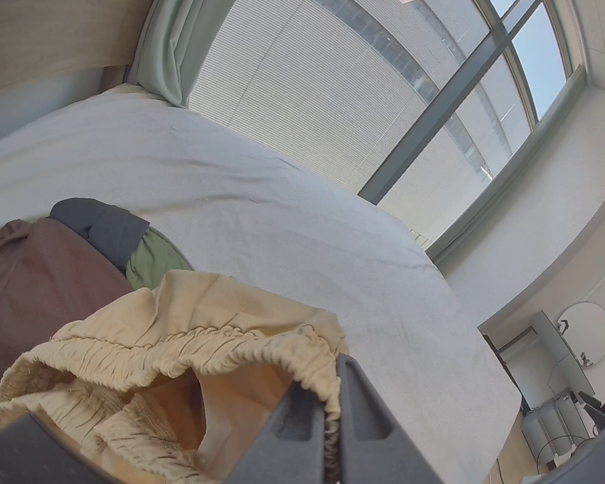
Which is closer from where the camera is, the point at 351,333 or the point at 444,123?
the point at 351,333

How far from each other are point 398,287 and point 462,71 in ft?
4.969

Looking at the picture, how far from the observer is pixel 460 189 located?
155.2 cm

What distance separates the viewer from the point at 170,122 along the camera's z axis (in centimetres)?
66.5

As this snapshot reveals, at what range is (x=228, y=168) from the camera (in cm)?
65.9

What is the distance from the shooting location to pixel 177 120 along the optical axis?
713mm

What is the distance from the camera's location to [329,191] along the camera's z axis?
1.103 m

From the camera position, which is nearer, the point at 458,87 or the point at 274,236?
the point at 274,236

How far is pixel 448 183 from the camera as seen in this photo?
149.7cm

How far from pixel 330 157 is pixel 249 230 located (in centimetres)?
102.3

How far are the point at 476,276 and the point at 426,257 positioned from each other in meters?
0.820

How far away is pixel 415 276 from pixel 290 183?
2.228ft

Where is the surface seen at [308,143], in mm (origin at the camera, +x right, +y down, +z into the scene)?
(27, -589, 1241)

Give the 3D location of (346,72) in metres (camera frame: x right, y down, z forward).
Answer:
(0.217, -0.927, 0.992)

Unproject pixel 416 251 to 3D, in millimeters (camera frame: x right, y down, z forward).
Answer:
(704, 59, 1234)

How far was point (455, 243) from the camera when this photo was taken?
1.748 meters

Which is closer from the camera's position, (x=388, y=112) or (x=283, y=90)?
(x=283, y=90)

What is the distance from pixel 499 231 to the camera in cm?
146.9

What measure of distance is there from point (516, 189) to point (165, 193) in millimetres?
2420

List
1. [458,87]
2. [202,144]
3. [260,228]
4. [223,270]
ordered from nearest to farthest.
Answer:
[223,270] < [260,228] < [202,144] < [458,87]

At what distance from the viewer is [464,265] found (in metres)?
1.683

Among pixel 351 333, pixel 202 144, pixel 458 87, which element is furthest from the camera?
pixel 458 87

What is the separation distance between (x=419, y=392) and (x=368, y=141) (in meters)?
1.372
